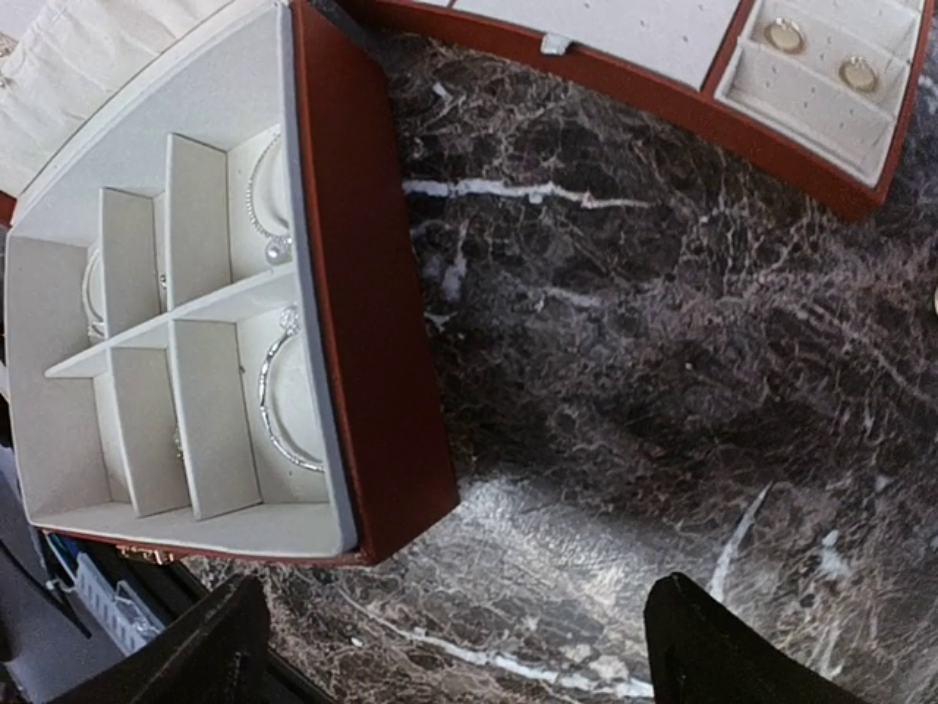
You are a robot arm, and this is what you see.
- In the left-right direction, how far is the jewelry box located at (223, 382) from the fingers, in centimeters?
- left: 9.5 cm
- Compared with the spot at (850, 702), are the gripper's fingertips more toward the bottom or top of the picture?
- top
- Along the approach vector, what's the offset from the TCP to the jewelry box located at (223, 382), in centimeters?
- about 10.3 cm
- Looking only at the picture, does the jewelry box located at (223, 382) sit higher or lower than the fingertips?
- higher
